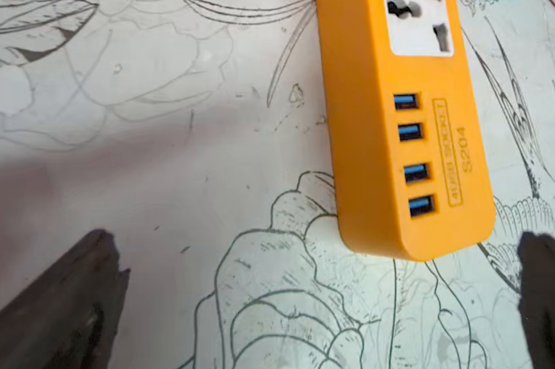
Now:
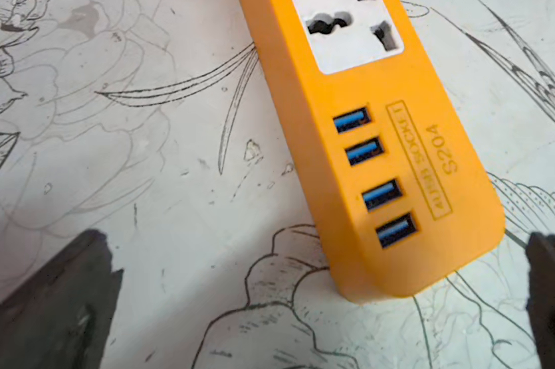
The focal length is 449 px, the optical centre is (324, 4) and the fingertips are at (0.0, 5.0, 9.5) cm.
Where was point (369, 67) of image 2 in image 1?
[427, 60]
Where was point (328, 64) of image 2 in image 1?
[398, 45]
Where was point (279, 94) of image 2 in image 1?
[333, 53]
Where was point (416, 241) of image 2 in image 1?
[434, 219]
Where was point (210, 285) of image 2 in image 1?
[243, 202]
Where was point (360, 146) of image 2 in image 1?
[407, 126]
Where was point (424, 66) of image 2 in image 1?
[465, 75]
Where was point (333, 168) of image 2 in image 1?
[387, 139]
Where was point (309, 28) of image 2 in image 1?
[387, 7]
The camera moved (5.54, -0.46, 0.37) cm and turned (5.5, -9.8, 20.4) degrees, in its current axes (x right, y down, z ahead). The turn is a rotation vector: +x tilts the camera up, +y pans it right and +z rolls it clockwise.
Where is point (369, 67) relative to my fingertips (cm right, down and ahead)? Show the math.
Same point in image 1: (427, 60)
Lens distortion: small
Without the rotation = (427, 60) rotated by (-5.5, 9.8, -20.4) degrees = (535, 51)
Parallax in x = 535 − 369 = 166 px
Pixels from centre = 535 − 324 = 211 px
Depth = (focal length × move right − pixels from centre × move ahead) / parallax = (449 × 5.54 − 211 × 0.37) / 166 = (2487.46 − 78.07) / 166 = 2409.39 / 166 = 14.5 cm
Right of the camera = (x − centre x) × depth / focal length = (369 − 324) × 14.5 / 449 = 1.5 cm
Down from the camera = (y − centre y) × depth / focal length = (67 − 4) × 14.5 / 449 = 2.0 cm
From the fingertips = (right, down, depth) − fingertips = (1.5, 2.0, 14.5) − (0.0, 5.0, 9.5) = (1.5, -3.0, 5.0) cm
Would the fingertips close on that exact spot? no
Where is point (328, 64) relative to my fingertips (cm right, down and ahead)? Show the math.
Same point in image 1: (398, 45)
Lens distortion: small
Without the rotation = (398, 45) rotated by (-5.5, 9.8, -20.4) degrees = (498, 47)
Parallax in x = 498 − 328 = 170 px
Pixels from centre = 498 − 324 = 174 px
Depth = (focal length × move right − pixels from centre × move ahead) / parallax = (449 × 5.54 − 174 × 0.37) / 170 = (2487.46 − 64.38) / 170 = 2423.08 / 170 = 14.3 cm
Right of the camera = (x − centre x) × depth / focal length = (328 − 324) × 14.3 / 449 = 0.1 cm
Down from the camera = (y − centre y) × depth / focal length = (64 − 4) × 14.3 / 449 = 1.9 cm
From the fingertips = (right, down, depth) − fingertips = (0.1, 1.9, 14.3) − (0.0, 5.0, 9.5) = (0.1, -3.1, 4.8) cm
Would the fingertips close on that exact spot? no
